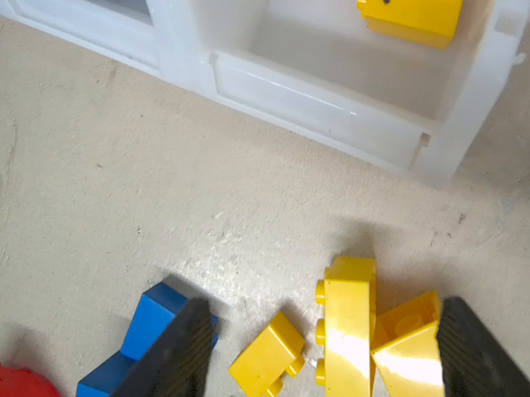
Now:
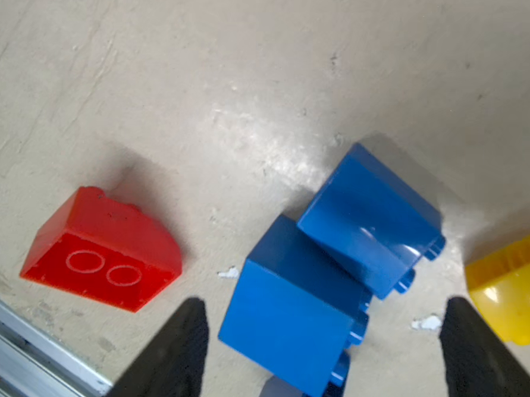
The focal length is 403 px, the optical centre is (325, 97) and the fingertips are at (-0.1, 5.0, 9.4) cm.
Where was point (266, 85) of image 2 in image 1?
[102, 256]
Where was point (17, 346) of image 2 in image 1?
out of view
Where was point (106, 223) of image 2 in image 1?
out of view
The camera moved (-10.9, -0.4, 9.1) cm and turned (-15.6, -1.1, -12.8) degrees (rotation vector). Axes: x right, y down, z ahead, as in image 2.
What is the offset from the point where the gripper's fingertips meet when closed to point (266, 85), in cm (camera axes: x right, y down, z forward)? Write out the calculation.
Match in image 1: (102, 256)
Lens distortion: small
With the camera's turn undone = (102, 256) rotated by (15.6, 1.1, 12.8) degrees = (107, 91)
Shift in x = 107 - 266 = -159 px
Pixels from centre = 107 - 325 = -218 px
Depth = (focal length * move right - pixels from centre * move ahead) / shift = (403 * (-10.9) - (-218) * 9.1) / (-159) = (-4392.7 - (-1983.8)) / (-159) = -2408.9 / (-159) = 15.2 cm
Right of the camera = (x - centre x) * depth / focal length = (266 - 325) * 15.2 / 403 = -2.2 cm
Down from the camera = (y - centre y) * depth / focal length = (85 - 97) * 15.2 / 403 = -0.5 cm
From the fingertips = (right, down, depth) - fingertips = (-2.2, -0.5, 15.2) - (-0.1, 5.0, 9.4) = (-2.1, -5.5, 5.8) cm
Between the fingers? no
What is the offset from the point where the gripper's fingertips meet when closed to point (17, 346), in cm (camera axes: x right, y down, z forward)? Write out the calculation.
Match in image 1: out of view, so can't triangulate
Estimated depth ~ 20.8 cm
Right of the camera ~ -16.0 cm
Down from the camera ~ 12.1 cm
From the fingertips = (right, down, depth) - fingertips = (-16.0, 12.1, 20.8) - (-0.1, 5.0, 9.4) = (-15.9, 7.1, 11.4) cm
Between the fingers? no
